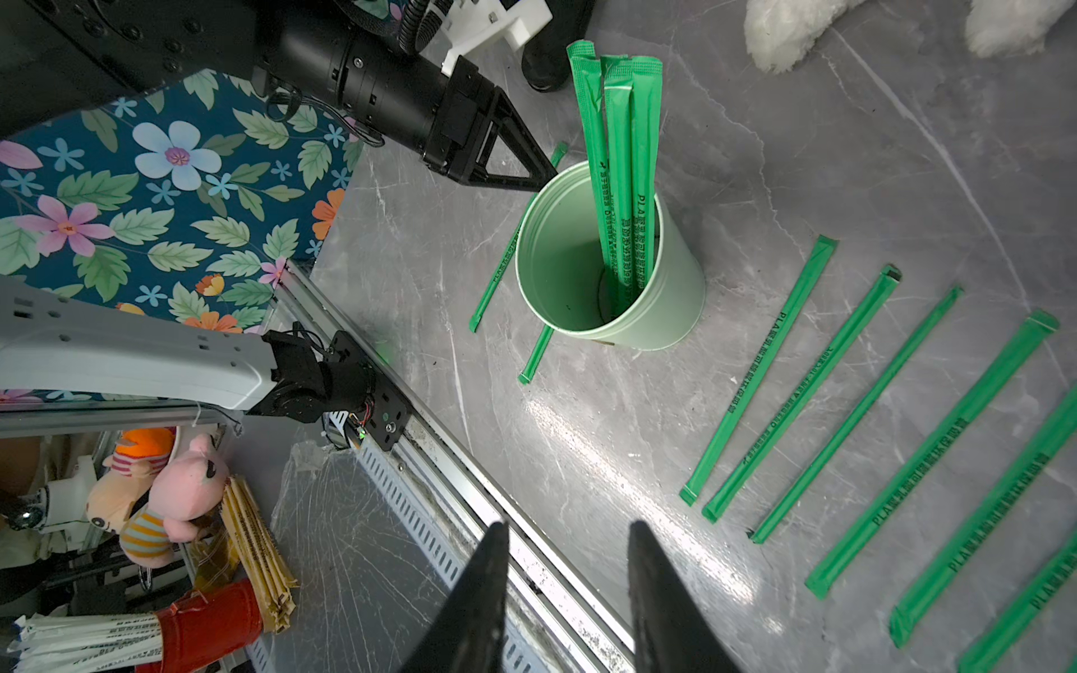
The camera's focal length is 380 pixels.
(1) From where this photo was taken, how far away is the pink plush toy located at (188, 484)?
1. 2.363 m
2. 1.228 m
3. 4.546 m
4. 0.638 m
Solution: 4. 0.638 m
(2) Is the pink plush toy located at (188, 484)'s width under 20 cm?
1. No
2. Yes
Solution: 2. Yes
